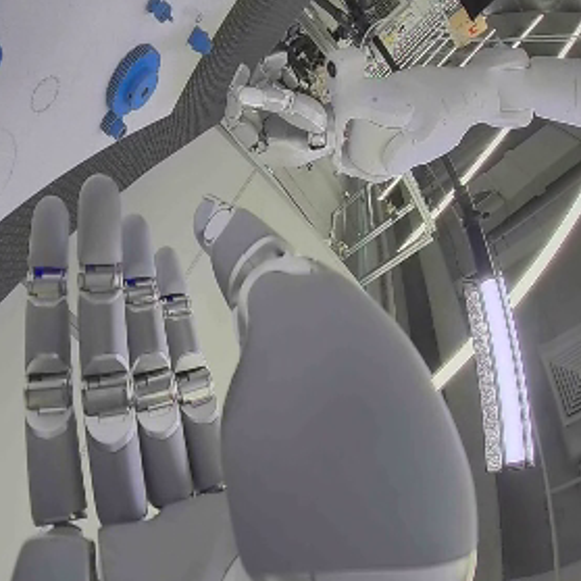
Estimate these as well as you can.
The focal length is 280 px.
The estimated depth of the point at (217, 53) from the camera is 0.38 metres.
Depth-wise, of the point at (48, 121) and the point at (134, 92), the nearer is the point at (48, 121).
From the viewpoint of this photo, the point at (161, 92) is 0.31 metres away.
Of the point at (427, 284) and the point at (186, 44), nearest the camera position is the point at (186, 44).
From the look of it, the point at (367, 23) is 0.68 metres from the camera.
